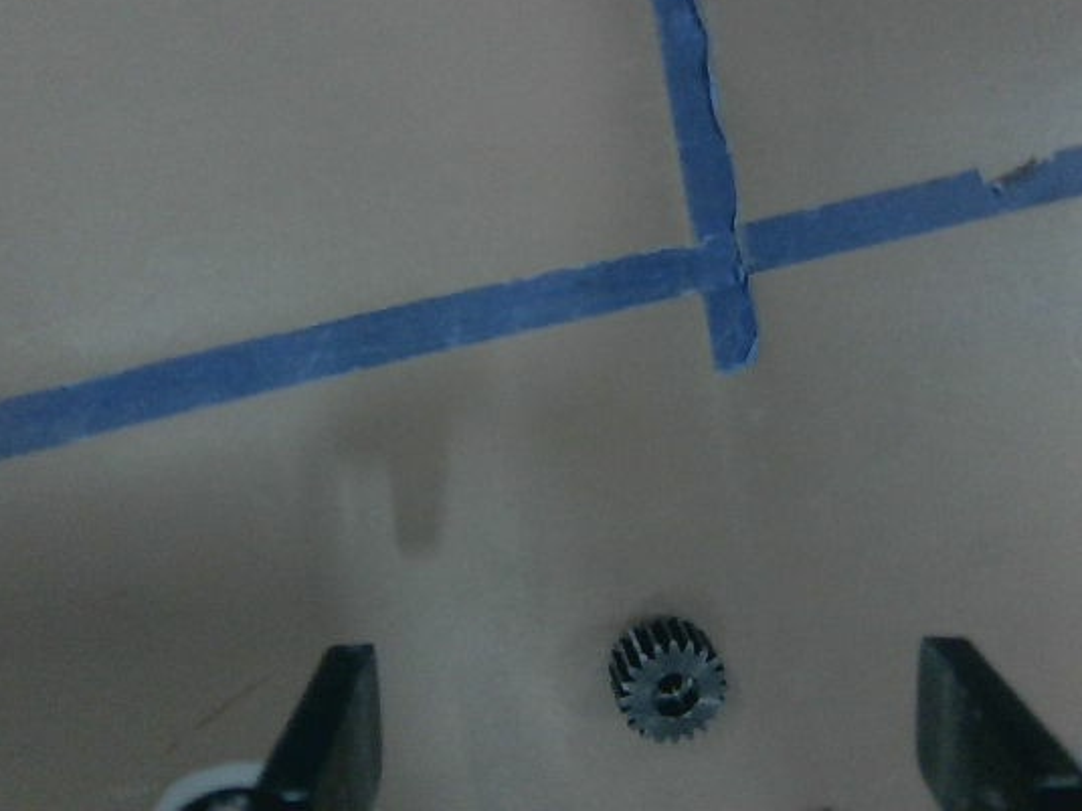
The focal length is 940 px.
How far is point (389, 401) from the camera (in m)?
0.173
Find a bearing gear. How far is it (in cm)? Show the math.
Position in the image: (666, 668)
Opposite edges: (639, 624), (693, 730)
Span in the image = sqrt((693 - 639)^2 + (730 - 624)^2) = 119 px
Actual span: about 2.3 cm
Distance = focal length * actual span / span in the image = 940 * 2.3 / 119 = 18.2 cm
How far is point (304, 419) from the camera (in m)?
0.171
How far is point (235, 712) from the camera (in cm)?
17.8
